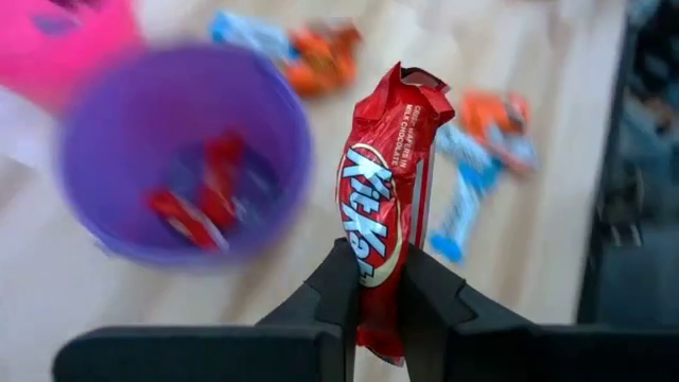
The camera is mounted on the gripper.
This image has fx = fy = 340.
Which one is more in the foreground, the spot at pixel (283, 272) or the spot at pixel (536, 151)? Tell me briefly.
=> Looks like the spot at pixel (283, 272).
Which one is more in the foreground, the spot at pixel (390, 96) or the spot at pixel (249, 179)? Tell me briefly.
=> Looks like the spot at pixel (390, 96).
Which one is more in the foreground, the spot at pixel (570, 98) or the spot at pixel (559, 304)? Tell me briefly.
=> Looks like the spot at pixel (559, 304).
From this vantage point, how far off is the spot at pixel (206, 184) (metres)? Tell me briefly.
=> Close to 0.299m.
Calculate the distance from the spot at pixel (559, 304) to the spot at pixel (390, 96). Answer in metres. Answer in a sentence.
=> It comes to 0.358m.
